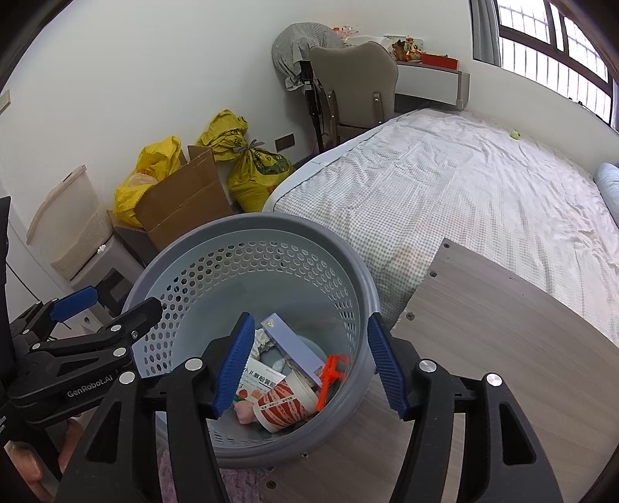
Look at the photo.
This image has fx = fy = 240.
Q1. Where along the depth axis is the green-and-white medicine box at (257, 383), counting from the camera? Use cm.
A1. About 33.1 cm.

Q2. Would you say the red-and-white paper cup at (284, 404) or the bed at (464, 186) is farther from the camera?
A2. The bed.

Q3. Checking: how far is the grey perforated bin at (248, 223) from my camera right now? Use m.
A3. About 0.278 m.

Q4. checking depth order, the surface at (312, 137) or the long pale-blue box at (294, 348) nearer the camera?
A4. The long pale-blue box at (294, 348).

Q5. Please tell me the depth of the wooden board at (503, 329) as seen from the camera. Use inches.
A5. About 6.5 in.

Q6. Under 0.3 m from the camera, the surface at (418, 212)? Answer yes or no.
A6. No.

